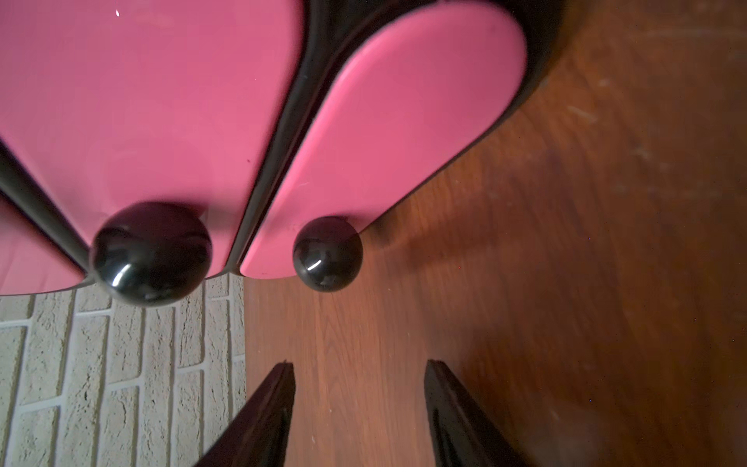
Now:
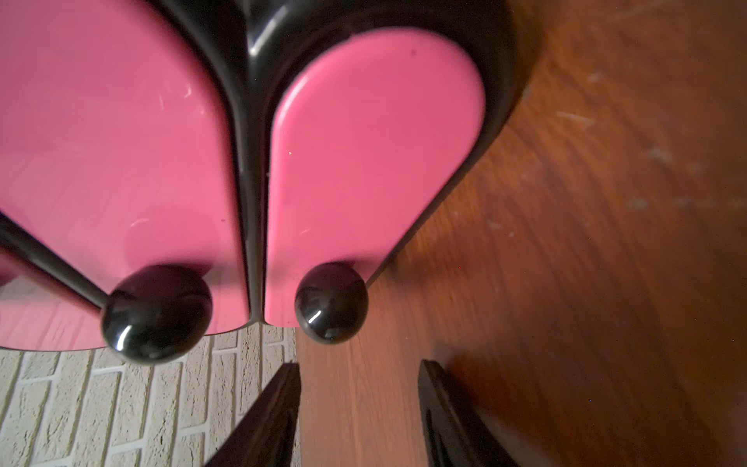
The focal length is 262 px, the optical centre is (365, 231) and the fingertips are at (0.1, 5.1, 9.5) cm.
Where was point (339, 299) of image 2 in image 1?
[339, 251]
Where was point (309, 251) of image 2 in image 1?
[312, 204]
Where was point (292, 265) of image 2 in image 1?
[293, 216]
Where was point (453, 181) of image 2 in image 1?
[464, 151]
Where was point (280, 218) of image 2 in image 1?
[304, 167]
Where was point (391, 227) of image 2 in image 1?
[396, 187]
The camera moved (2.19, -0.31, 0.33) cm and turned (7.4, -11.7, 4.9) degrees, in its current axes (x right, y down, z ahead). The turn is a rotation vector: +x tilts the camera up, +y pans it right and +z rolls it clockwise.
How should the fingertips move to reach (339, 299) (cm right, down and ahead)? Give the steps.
In image 1: (339, 251)
Lens distortion: small
With the camera's turn undone = (339, 251) rotated by (-7.4, 11.7, -4.9) degrees = (396, 286)
Shift in x = 396 - 339 = 57 px
Pixels from centre = 396 - 365 = 31 px
Depth = (focal length * move right - pixels from centre * move ahead) / shift = (262 * 2.19 - 31 * 0.33) / 57 = (573.78 - 10.23) / 57 = 563.55 / 57 = 9.9 cm
Right of the camera ≈ -1.0 cm
Down from the camera ≈ 2.4 cm
Offset = (right, down, depth) - fingertips = (-1.0, 2.4, 9.9) - (0.1, 5.1, 9.5) = (-1.1, -2.7, 0.4) cm
Is that point where the fingertips would close? no
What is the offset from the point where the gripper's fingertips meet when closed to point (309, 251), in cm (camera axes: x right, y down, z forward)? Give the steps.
In image 1: (312, 204)
Lens distortion: small
With the camera's turn undone = (312, 204) rotated by (-7.4, 11.7, -4.9) degrees = (366, 240)
Shift in x = 366 - 309 = 57 px
Pixels from centre = 366 - 365 = 1 px
Depth = (focal length * move right - pixels from centre * move ahead) / shift = (262 * 2.19 - 1 * 0.33) / 57 = (573.78 - 0.33) / 57 = 573.45 / 57 = 10.1 cm
Right of the camera = (x - centre x) * depth / focal length = (309 - 365) * 10.1 / 262 = -2.2 cm
Down from the camera = (y - centre y) * depth / focal length = (251 - 231) * 10.1 / 262 = 0.8 cm
Offset = (right, down, depth) - fingertips = (-2.2, 0.8, 10.1) - (0.1, 5.1, 9.5) = (-2.3, -4.3, 0.6) cm
Is that point where the fingertips would close? no
